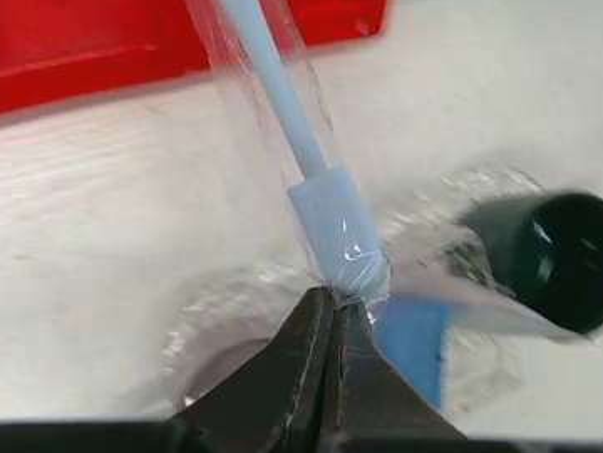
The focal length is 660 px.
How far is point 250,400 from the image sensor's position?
85 mm

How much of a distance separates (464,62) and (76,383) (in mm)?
321

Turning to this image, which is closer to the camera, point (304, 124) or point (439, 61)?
point (304, 124)

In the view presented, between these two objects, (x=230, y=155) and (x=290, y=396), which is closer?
(x=290, y=396)

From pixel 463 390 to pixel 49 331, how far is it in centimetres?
27.1

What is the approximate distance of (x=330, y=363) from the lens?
9.9cm

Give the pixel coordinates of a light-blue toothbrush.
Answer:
[247,32]

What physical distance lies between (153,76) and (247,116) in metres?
0.067

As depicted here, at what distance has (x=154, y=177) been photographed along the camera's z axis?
40.0 cm

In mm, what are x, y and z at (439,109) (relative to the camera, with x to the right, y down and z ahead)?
(94, -79, 442)

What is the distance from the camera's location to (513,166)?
0.457m

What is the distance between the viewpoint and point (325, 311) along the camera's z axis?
0.126m

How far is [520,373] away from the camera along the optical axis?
1.523ft

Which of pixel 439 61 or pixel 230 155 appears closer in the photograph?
pixel 230 155

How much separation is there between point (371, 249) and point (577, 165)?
382 millimetres

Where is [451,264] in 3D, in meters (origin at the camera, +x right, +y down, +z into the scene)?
(0.082, 0.021, 0.355)

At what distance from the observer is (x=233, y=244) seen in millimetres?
412

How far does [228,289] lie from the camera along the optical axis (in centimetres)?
41.1
